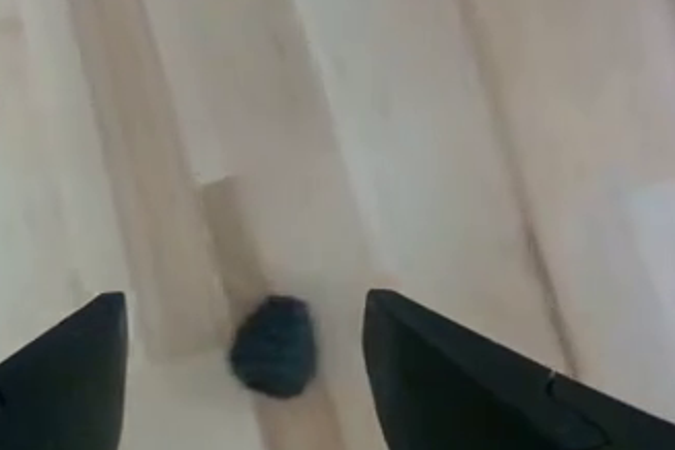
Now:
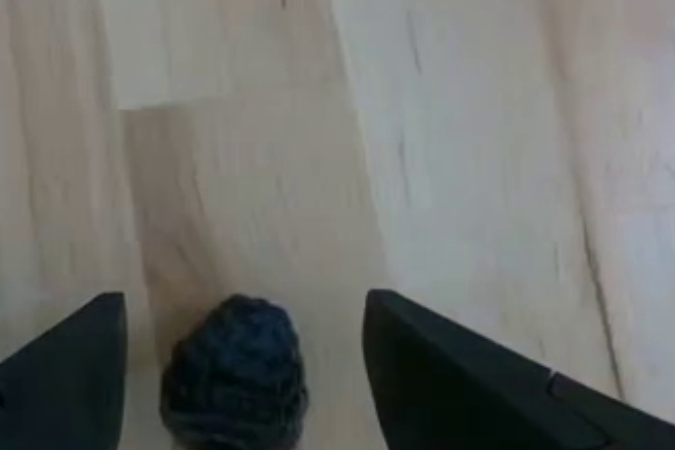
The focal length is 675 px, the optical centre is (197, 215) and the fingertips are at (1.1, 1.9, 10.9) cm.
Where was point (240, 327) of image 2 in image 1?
[276, 315]
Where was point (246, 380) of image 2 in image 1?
[284, 347]
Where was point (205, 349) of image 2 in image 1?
[255, 332]
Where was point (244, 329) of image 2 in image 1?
[279, 316]
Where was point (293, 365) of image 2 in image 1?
[315, 335]
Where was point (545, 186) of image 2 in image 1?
[492, 195]
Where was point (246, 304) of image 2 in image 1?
[279, 301]
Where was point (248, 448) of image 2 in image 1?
[289, 389]
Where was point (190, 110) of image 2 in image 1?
[240, 178]
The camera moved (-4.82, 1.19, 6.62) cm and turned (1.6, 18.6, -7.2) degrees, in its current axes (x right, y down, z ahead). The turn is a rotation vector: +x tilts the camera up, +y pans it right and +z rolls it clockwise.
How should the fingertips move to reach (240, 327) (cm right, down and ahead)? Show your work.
In image 1: (276, 315)
Lens distortion: small
Without the rotation = (276, 315) rotated by (-1.6, -18.6, 7.2) degrees = (40, 332)
Shift in x = 40 − 240 = -200 px
Pixels from centre = 40 − 197 = -157 px
Depth = (focal length × move right − pixels from centre × move ahead) / shift = (675 × (-4.82) − (-157) × 6.62) / (-200) = (-3253.5 − (-1039.34)) / (-200) = -2214.16 / (-200) = 11.1 cm
Right of the camera = (x − centre x) × depth / focal length = (240 − 197) × 11.1 / 675 = 0.7 cm
Down from the camera = (y − centre y) × depth / focal length = (327 − 215) × 11.1 / 675 = 1.8 cm
From the fingertips = (right, down, depth) − fingertips = (0.7, 1.8, 11.1) − (1.1, 1.9, 10.9) = (-0.4, -0.1, 0.2) cm
Between the fingers? yes
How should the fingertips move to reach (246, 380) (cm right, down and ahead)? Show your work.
In image 1: (284, 347)
Lens distortion: small
Without the rotation = (284, 347) rotated by (-1.6, -18.6, 7.2) degrees = (44, 365)
Shift in x = 44 − 246 = -202 px
Pixels from centre = 44 − 197 = -153 px
Depth = (focal length × move right − pixels from centre × move ahead) / shift = (675 × (-4.82) − (-153) × 6.62) / (-202) = (-3253.5 − (-1012.86)) / (-202) = -2240.64 / (-202) = 11.1 cm
Right of the camera = (x − centre x) × depth / focal length = (246 − 197) × 11.1 / 675 = 0.8 cm
Down from the camera = (y − centre y) × depth / focal length = (380 − 215) × 11.1 / 675 = 2.7 cm
From the fingertips = (right, down, depth) − fingertips = (0.8, 2.7, 11.1) − (1.1, 1.9, 10.9) = (-0.3, 0.8, 0.2) cm
Between the fingers? yes
